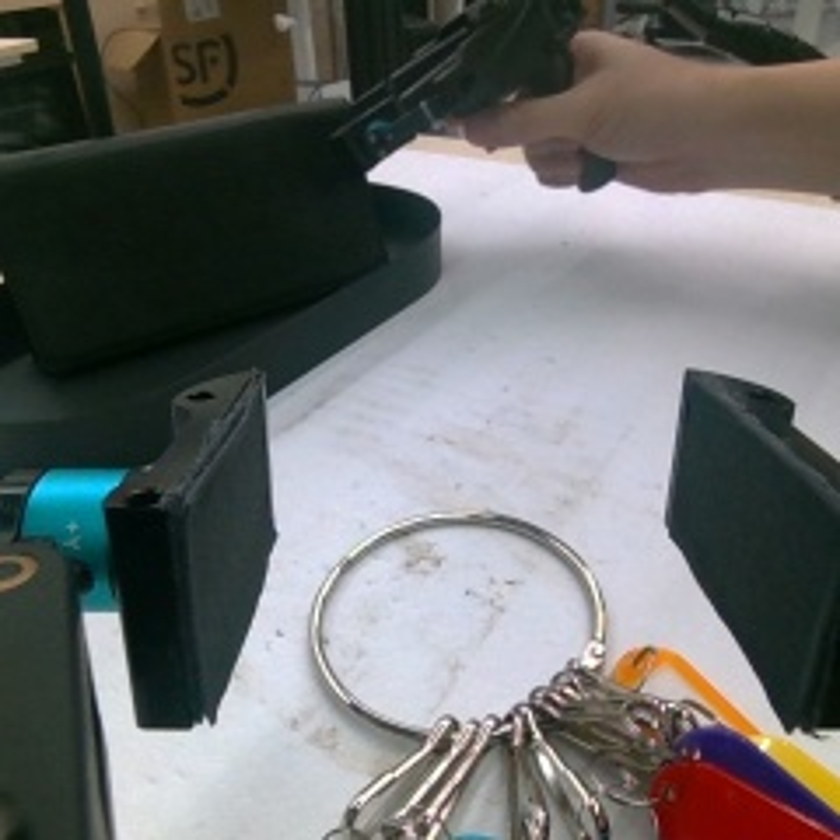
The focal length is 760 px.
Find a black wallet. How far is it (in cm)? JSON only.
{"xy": [176, 229], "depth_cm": 38.0}
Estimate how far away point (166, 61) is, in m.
2.333
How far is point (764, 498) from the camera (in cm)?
8.6
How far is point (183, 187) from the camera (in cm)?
38.2
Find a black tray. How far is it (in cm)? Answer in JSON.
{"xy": [12, 425], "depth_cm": 27.1}
